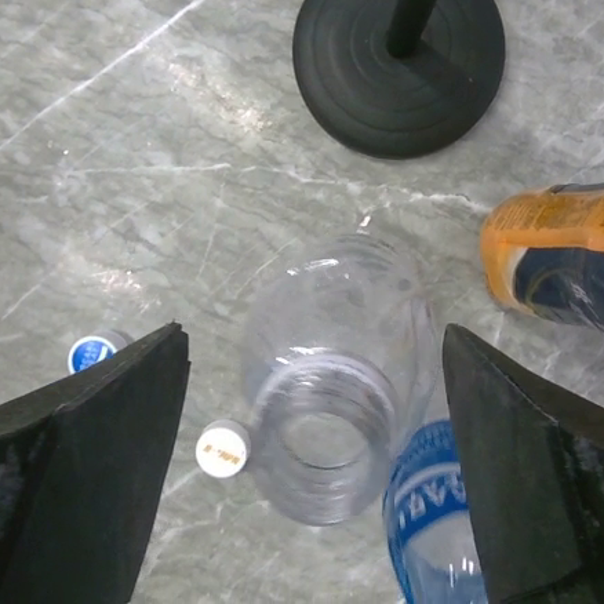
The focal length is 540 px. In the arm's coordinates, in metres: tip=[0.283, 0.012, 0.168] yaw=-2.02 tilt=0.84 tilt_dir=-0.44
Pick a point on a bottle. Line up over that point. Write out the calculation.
Bottle: at (360, 301)
Where the gripper would land: (329, 293)
Offset right in the image ≈ 0.017 m
Offset up in the image ≈ -0.004 m
Image right, in the arm's axes = (cos(yaw), sin(yaw)) = (cos(-2.02), sin(-2.02)) = (-0.434, -0.901)
Image up, in the arm's axes = (-sin(yaw), cos(yaw)) = (0.901, -0.434)
Move = offset right * image right + offset up * image up = 0.017 * (-0.434, -0.901) + (-0.004) * (0.901, -0.434) = (-0.011, -0.014) m
New position = tip + move = (0.283, 0.012) + (-0.011, -0.014) = (0.272, -0.002) m
Distance to move = sqrt((-0.011)^2 + (-0.014)^2) = 0.018 m
Lined up before moving (within 0.02 m)? 0.018 < 0.02, so yes
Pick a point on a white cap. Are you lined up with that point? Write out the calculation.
White cap: at (222, 444)
Where the gripper would land: (329, 293)
Offset right in the image ≈ -0.060 m
Offset up in the image ≈ -0.085 m
Image right, in the arm's axes = (cos(yaw), sin(yaw)) = (cos(-2.02), sin(-2.02)) = (-0.434, -0.901)
Image up, in the arm's axes = (-sin(yaw), cos(yaw)) = (0.901, -0.434)
Move = offset right * image right + offset up * image up = -0.060 * (-0.434, -0.901) + (-0.085) * (0.901, -0.434) = (-0.051, 0.091) m
New position = tip + move = (0.283, 0.012) + (-0.051, 0.091) = (0.232, 0.103) m
Distance to move = sqrt((-0.051)^2 + 0.091^2) = 0.104 m
Lined up (within 0.02 m)? 0.104 >= 0.02, so no
